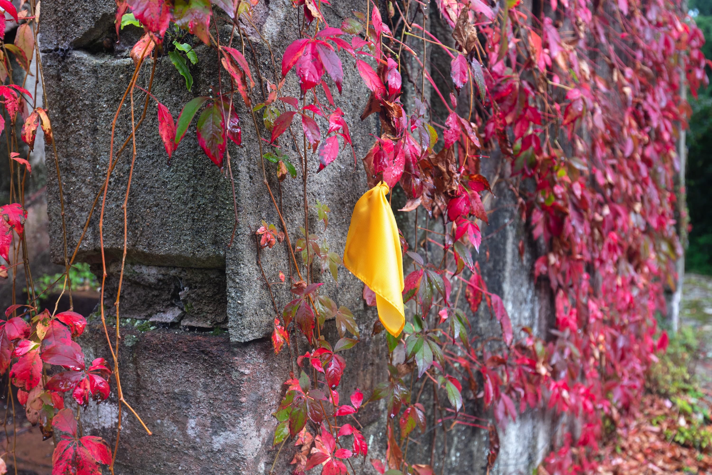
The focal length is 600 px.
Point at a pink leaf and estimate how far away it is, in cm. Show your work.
Location: (166, 129)
Edges: (162, 104), (170, 159)
Apparent span = sqrt((170 - 162)^2 + (159 - 104)^2) = 56 px
Physical span: about 9.0 cm
Distance from the camera = focal length * physical span / apparent span = 600 * 9.0 / 56 = 96.4 cm
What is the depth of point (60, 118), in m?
1.154
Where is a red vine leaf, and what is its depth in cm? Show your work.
Location: (212, 133)
Edges: (213, 102), (218, 167)
Apparent span = sqrt((218 - 213)^2 + (167 - 102)^2) = 65 px
Physical span: about 10.1 cm
Distance from the camera = focal length * physical span / apparent span = 600 * 10.1 / 65 = 93.2 cm
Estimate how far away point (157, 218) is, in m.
1.089
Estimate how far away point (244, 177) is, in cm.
104.2
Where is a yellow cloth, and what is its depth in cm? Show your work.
Location: (378, 255)
Edges: (367, 192), (394, 335)
Apparent span = sqrt((394 - 367)^2 + (335 - 192)^2) = 146 px
Physical span: about 26.2 cm
Distance from the camera = focal length * physical span / apparent span = 600 * 26.2 / 146 = 107.7 cm
